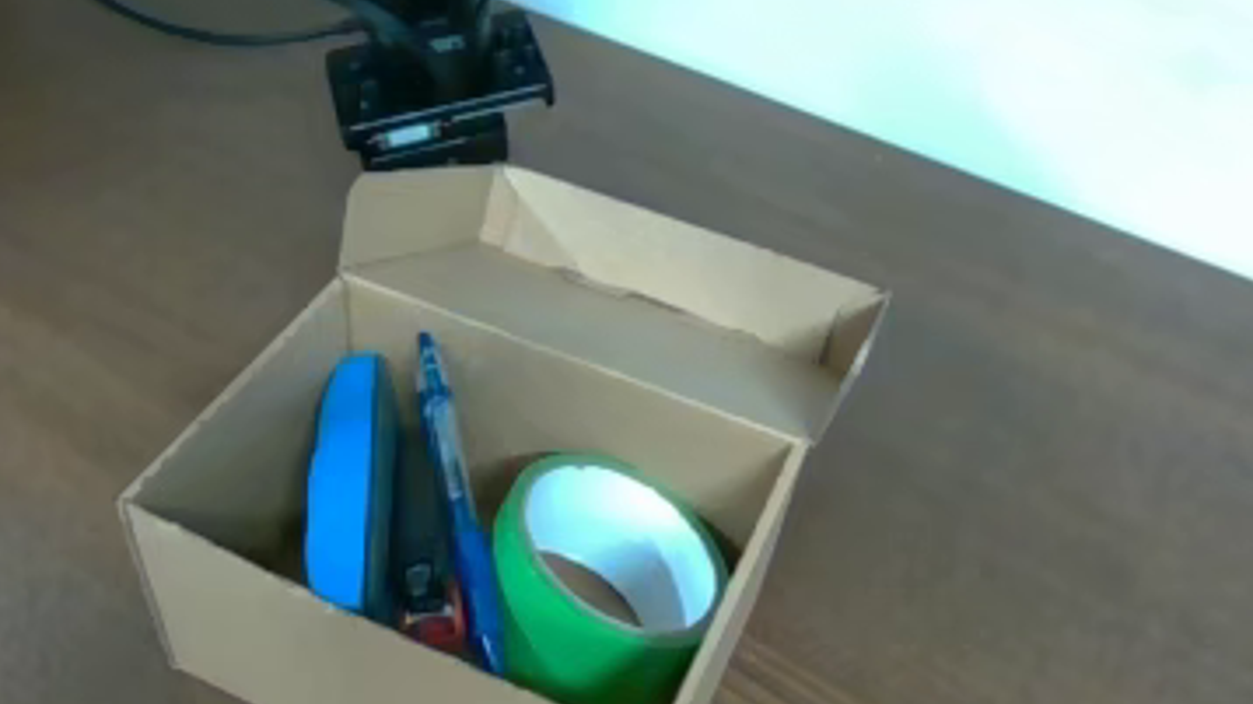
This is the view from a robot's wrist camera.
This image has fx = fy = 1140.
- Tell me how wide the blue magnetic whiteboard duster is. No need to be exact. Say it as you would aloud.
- Three centimetres.
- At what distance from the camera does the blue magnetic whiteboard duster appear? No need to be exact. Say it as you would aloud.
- Forty-two centimetres.
